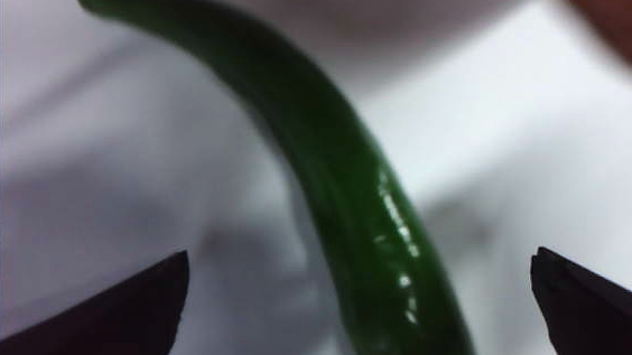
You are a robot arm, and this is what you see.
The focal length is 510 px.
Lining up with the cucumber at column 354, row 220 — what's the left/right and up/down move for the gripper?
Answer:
Left 0.002 metres / up 0.018 metres.
